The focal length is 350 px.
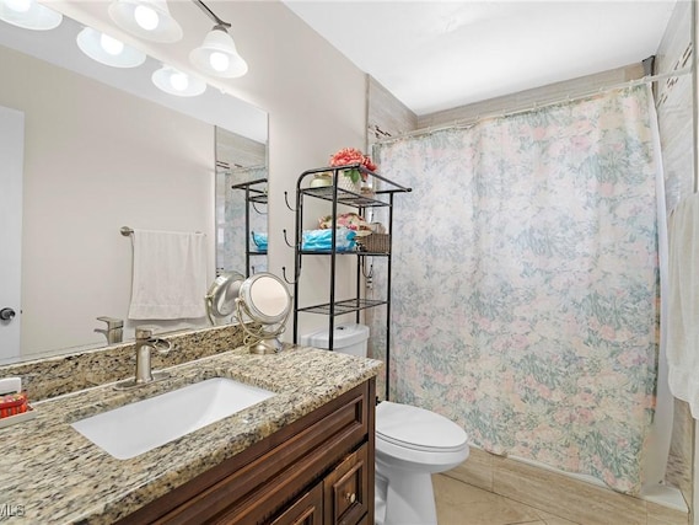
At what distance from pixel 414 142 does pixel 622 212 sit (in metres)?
1.13

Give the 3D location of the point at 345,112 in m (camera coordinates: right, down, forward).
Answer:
(-0.03, -0.93, 2.19)

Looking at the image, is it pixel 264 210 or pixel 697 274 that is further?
pixel 264 210

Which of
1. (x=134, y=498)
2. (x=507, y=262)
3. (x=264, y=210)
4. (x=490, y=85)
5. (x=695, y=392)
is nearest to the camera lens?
(x=134, y=498)

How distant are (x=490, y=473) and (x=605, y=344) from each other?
92 cm

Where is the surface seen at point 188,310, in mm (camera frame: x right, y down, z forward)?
(-584, 173, 1246)

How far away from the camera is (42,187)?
2.90 ft

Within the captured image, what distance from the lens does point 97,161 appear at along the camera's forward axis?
100 centimetres

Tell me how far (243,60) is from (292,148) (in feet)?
1.46

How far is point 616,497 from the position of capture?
5.55 feet

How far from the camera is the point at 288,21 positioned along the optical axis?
173 centimetres

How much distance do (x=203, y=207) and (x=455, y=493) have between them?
1.96 meters

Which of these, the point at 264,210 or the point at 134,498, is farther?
the point at 264,210

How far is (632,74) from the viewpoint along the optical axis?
228cm

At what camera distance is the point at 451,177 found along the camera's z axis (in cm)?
209

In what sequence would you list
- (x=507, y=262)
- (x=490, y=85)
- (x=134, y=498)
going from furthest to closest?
(x=490, y=85) → (x=507, y=262) → (x=134, y=498)

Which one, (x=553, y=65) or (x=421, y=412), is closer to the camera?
(x=421, y=412)

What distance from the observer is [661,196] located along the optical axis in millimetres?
1613

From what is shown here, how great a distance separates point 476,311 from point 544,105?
112 centimetres

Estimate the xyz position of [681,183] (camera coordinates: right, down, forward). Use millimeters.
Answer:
(1502, -357, 1677)

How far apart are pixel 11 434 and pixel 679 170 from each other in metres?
2.53

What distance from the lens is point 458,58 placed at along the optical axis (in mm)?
2158

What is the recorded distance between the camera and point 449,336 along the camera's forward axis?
6.85ft
